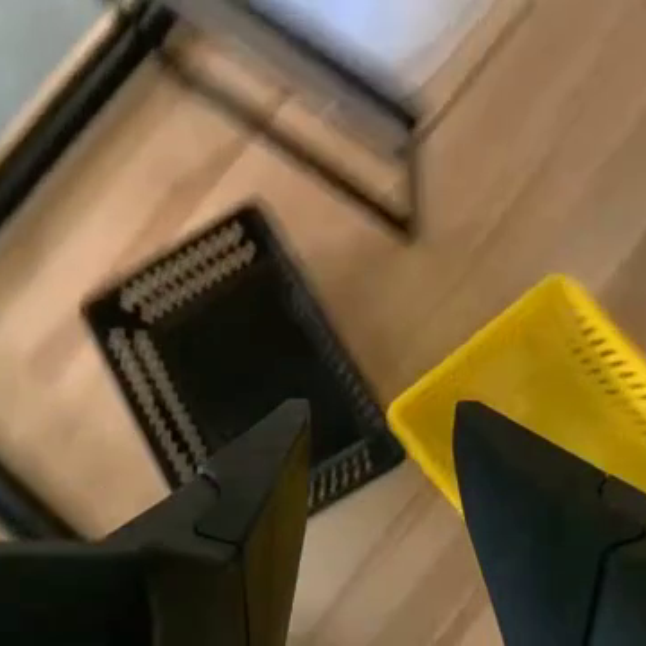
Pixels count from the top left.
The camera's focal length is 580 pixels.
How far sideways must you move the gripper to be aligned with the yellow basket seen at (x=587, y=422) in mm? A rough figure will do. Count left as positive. -131
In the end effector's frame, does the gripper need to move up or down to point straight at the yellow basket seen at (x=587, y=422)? down
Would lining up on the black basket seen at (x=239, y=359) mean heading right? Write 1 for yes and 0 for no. 0
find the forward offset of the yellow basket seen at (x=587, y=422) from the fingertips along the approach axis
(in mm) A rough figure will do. 198
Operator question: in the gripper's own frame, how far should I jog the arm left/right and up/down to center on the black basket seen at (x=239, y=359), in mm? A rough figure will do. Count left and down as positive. (72, 82)
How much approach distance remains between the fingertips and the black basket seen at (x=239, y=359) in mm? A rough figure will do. 227
